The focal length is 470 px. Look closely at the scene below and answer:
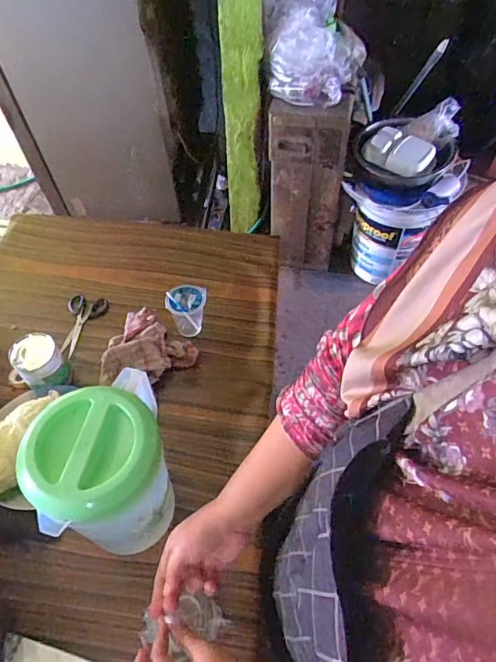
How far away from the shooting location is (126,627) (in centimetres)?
63.4

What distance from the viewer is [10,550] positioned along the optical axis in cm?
68.4

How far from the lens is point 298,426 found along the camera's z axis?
0.476 metres

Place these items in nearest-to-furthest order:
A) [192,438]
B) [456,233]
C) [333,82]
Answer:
[456,233] → [192,438] → [333,82]

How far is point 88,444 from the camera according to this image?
51.7cm

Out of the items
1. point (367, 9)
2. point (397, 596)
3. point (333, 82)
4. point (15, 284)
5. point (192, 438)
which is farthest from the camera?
point (333, 82)

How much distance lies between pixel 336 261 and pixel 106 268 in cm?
100.5

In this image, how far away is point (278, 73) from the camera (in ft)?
4.248

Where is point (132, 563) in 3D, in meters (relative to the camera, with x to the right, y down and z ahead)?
(-0.169, 0.340, 0.682)

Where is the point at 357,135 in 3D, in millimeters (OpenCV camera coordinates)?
(349, -624, 1491)

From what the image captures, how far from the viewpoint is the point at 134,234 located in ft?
3.483

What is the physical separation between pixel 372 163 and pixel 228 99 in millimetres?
489

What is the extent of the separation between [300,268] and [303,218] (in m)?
0.201

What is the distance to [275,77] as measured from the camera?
1301mm

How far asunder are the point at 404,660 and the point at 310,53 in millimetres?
1374

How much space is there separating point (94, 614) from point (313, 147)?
130.1cm

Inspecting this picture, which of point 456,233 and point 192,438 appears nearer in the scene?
point 456,233

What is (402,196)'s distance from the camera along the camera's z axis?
1.464m

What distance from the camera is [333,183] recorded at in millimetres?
1536

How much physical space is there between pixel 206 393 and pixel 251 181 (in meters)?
1.075

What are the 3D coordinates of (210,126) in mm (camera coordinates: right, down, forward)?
(-159, -877, 2000)

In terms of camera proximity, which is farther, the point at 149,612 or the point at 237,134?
the point at 237,134
